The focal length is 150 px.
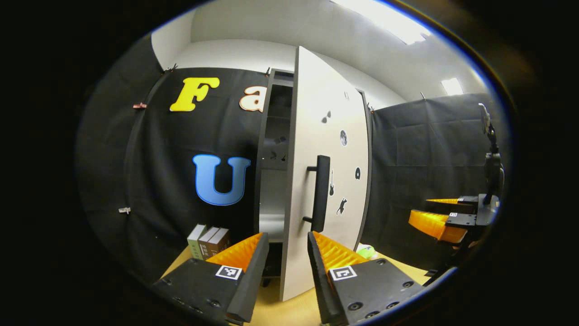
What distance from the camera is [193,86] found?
649 millimetres

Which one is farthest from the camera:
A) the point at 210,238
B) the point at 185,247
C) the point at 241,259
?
the point at 185,247

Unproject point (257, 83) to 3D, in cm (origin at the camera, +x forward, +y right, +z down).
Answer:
(83.4, -21.7, -63.5)

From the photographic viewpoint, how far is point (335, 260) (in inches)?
3.22

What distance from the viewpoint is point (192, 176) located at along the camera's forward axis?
2.198 feet

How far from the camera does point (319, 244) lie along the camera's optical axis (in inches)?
4.38

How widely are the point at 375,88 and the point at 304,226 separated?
1753 mm

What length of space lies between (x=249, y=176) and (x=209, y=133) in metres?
0.367

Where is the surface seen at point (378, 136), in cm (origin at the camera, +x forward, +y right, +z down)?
(112.2, 82.8, -29.6)

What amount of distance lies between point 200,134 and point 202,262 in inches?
32.00

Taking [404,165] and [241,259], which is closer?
[241,259]

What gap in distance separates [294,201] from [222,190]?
0.646 metres

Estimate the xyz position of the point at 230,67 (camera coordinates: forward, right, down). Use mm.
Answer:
(767, -422, -811)

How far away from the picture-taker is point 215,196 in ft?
2.341

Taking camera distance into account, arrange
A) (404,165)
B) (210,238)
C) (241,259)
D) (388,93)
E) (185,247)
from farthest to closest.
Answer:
(388,93) → (404,165) → (185,247) → (210,238) → (241,259)

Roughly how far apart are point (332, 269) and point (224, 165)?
783mm

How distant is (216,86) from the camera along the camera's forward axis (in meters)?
0.715

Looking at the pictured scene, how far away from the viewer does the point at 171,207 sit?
0.599m

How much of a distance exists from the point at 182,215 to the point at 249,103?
2.872ft

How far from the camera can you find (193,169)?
0.675 m

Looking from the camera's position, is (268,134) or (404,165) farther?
(404,165)

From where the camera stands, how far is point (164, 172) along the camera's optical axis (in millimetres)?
598

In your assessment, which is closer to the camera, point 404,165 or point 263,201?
point 263,201
